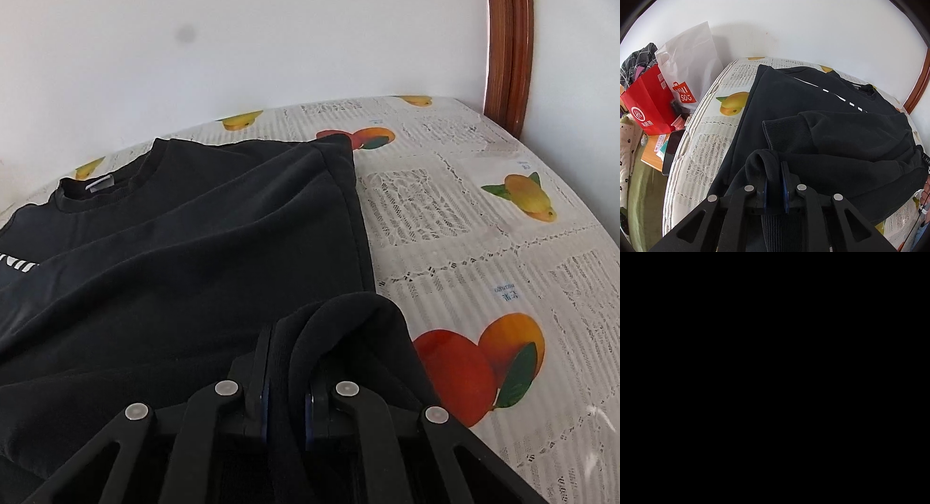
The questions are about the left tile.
> Along the viewing direction, how far away is the spot at pixel (159,88), in millimeters? Format: JSON
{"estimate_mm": 290}
> Tell me how far into the scene the spot at pixel (122,311) sits, measured from the camera. I need it in millimeters. Format: JSON
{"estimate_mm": 126}
> Compare the spot at pixel (467,232) with the spot at pixel (274,89): which one is closer to the camera? Format: JSON
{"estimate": "spot at pixel (467,232)"}
> Compute the depth of the spot at pixel (399,50) in camera coordinates. I need it in millimeters. Format: JSON
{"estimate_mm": 306}
> The spot at pixel (233,77) is less than 200 mm from camera, true? Format: JSON
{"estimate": false}
> Next, the distance between the spot at pixel (399,50) and the spot at pixel (159,88). I need it in millimeters. Format: JSON
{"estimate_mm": 315}
> What's the distance from my viewpoint to the spot at pixel (434,33), in millimeters? Format: JSON
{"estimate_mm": 288}
> Any idea how far the spot at pixel (233,77) is from the spot at pixel (274,89), in millimeters? Format: JSON
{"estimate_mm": 55}
